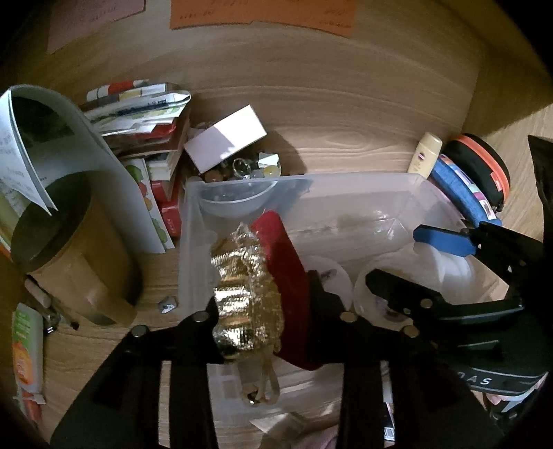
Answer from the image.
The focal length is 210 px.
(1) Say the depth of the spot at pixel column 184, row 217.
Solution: Approximately 0.136 m
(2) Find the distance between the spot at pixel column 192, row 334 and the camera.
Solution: Approximately 0.067 m
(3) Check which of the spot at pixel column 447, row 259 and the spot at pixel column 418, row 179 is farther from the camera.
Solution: The spot at pixel column 418, row 179
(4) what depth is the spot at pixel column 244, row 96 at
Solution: Approximately 0.214 m
